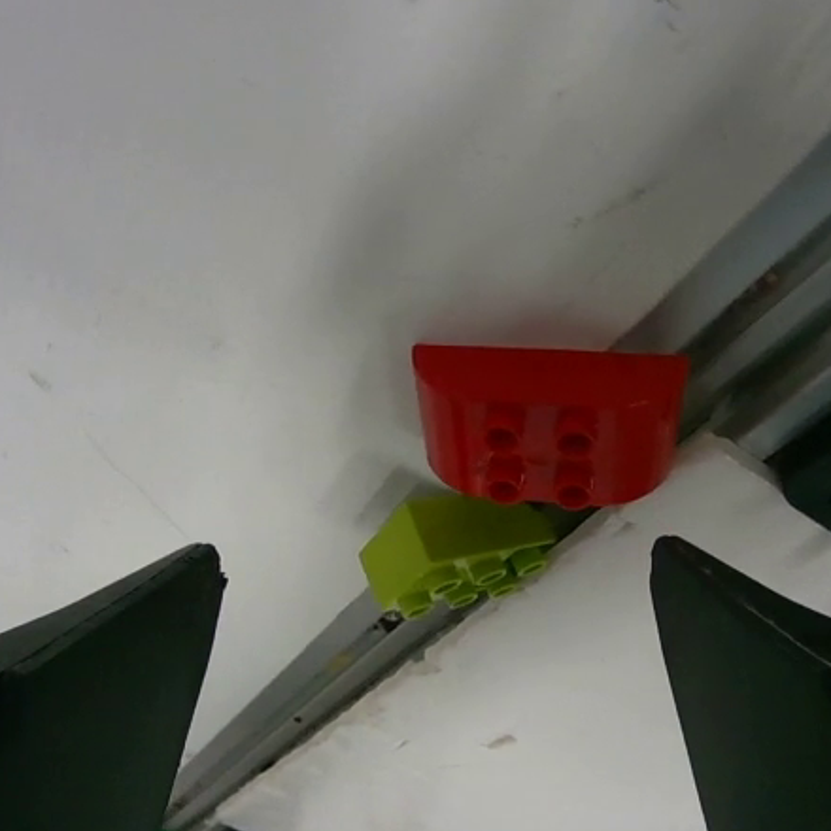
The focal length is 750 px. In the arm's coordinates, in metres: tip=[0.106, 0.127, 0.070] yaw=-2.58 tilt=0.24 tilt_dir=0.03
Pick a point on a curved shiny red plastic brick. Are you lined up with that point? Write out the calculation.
Curved shiny red plastic brick: pixel (525, 423)
Where the gripper would land: (465, 451)
Gap right in the image ≈ 0.013 m
Gap up in the image ≈ 0.010 m
Image right, in the arm's axes = (cos(yaw), sin(yaw)) = (cos(-2.58), sin(-2.58)) = (-0.846, -0.533)
Image up, in the arm's axes = (-sin(yaw), cos(yaw)) = (0.533, -0.846)
Move = gap right * image right + gap up * image up = 0.013 * (-0.846, -0.533) + 0.010 * (0.533, -0.846) = (-0.006, -0.015) m
Goal = tip + move = (0.106, 0.127) + (-0.006, -0.015) = (0.100, 0.112) m
Distance to move = sqrt((-0.006)^2 + (-0.015)^2) = 0.016 m
Lined up (within 0.02 m)? 0.016 < 0.02, so yes
